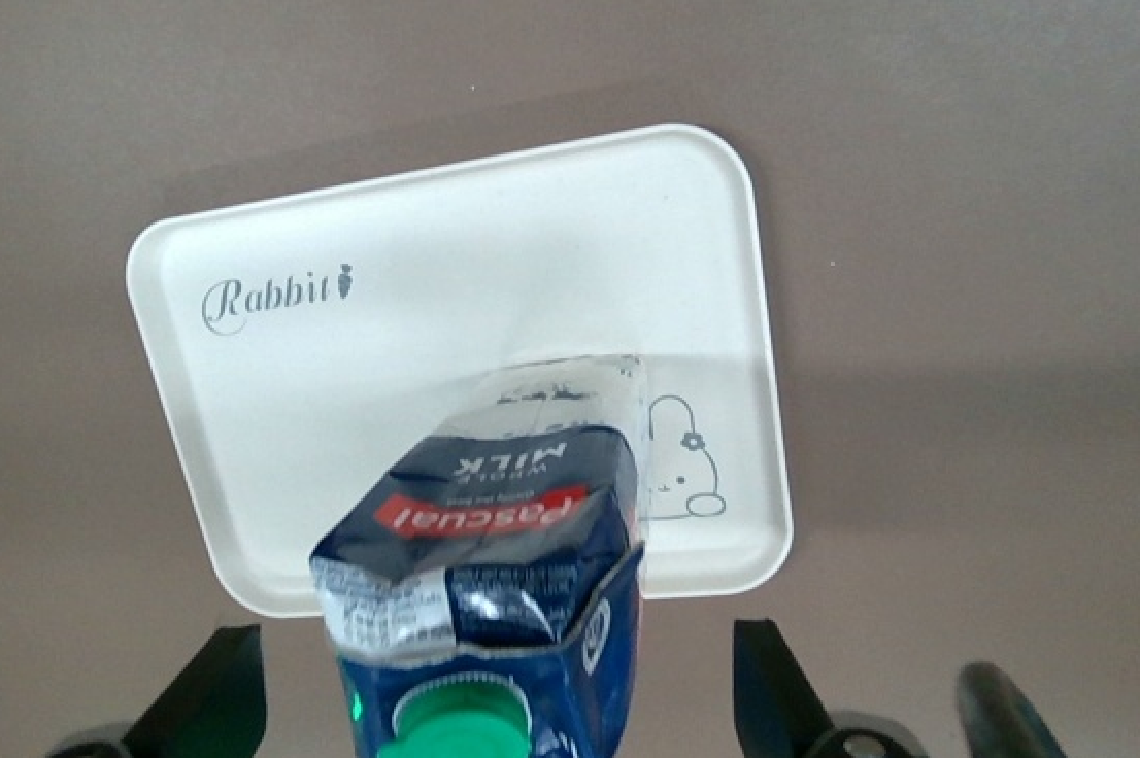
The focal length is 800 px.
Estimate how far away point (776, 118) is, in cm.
33.4
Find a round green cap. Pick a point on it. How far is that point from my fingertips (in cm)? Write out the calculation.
Where the fingertips would meet: pixel (499, 635), depth ≈ 16.4 cm
Round green cap: pixel (460, 744), depth ≈ 16.7 cm
Forward = object depth - fingertip depth = 16.7 - 16.4 = 0.3 cm
Right of the fingertips ≈ -0.8 cm
Down from the fingertips ≈ 2.5 cm
Total distance = √(forward² + right² + down²) = √(0.3² + (-0.8)² + 2.5²) = 2.6 cm
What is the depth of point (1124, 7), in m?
0.300
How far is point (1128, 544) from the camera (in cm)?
35.4
